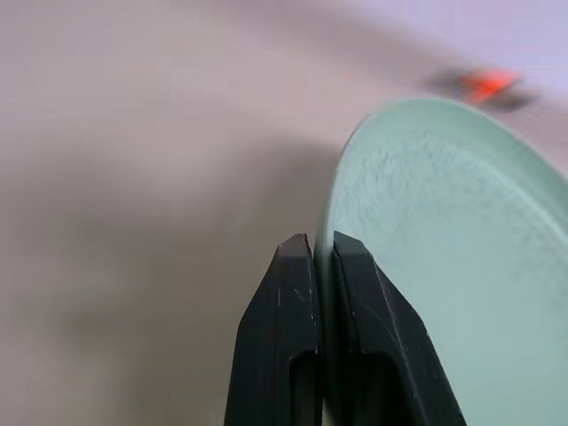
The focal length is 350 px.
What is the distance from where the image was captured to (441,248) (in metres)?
0.15

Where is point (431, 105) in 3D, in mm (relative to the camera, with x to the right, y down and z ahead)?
(68, -51, 162)

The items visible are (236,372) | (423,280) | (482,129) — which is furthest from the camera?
(482,129)

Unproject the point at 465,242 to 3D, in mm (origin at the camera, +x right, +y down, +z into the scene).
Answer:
(82, 13, 159)

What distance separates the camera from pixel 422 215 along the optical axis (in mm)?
150

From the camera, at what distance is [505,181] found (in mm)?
186

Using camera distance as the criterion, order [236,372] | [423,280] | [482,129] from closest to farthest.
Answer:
[236,372] → [423,280] → [482,129]

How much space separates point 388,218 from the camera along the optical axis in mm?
138

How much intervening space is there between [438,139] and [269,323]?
140mm

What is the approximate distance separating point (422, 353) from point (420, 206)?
0.327 feet

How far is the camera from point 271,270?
0.07 m

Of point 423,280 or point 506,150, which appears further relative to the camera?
point 506,150

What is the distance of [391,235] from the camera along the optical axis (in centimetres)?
13.7

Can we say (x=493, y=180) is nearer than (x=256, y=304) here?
No

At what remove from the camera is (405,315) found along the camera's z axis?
0.07m

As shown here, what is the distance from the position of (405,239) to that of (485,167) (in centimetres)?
7.8

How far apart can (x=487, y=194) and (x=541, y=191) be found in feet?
0.12

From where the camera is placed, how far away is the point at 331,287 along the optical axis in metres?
0.08

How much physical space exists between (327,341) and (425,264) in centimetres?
8.2

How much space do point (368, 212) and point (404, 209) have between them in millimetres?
21

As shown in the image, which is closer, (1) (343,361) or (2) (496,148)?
(1) (343,361)

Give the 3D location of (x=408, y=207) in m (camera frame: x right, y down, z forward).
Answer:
(0.052, -0.003, 0.147)

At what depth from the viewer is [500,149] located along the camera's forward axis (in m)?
0.18
